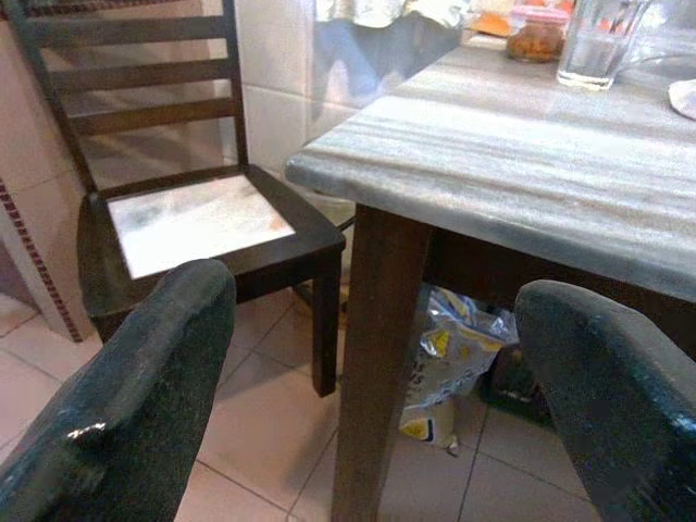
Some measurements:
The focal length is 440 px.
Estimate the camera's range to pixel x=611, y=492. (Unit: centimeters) Looks like 7.0 centimeters.
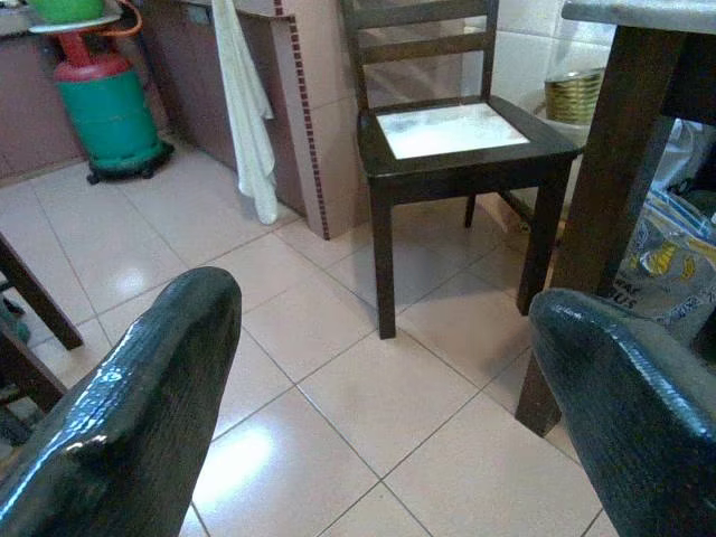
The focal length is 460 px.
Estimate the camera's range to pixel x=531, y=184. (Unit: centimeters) Looks like 87.6 centimeters.
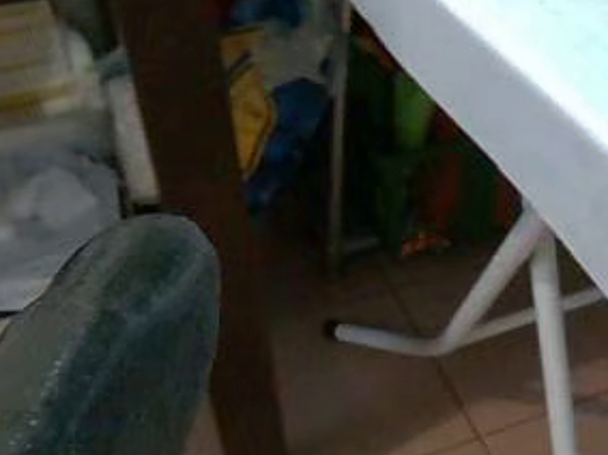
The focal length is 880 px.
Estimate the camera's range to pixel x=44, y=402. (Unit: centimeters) Looks like 6.7 centimeters.
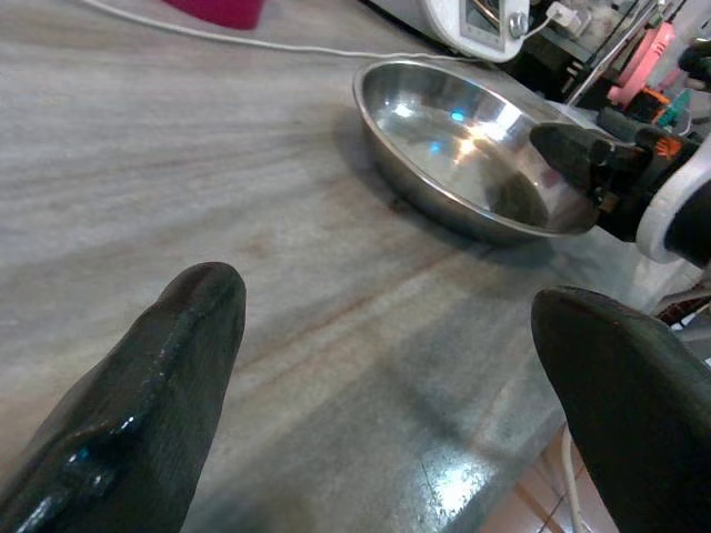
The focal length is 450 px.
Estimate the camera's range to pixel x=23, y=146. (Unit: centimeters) Looks like 15.4 centimeters.
